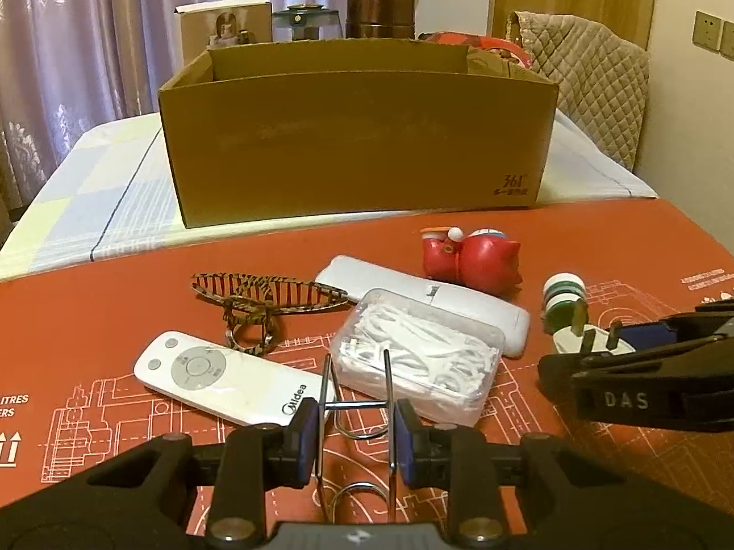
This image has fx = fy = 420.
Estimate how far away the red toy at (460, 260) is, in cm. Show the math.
Physical size ≈ 6.4 cm
Edge pixels: (423, 259), (517, 263)
Apparent size = √((517 − 423)² + (263 − 259)²) = 94 px
Distance from the camera = focal length × physical size ÷ apparent size = 420 × 6.4 ÷ 94 = 28.6 cm
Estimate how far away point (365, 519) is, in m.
0.172
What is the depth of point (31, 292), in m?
0.283
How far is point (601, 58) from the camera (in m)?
0.684
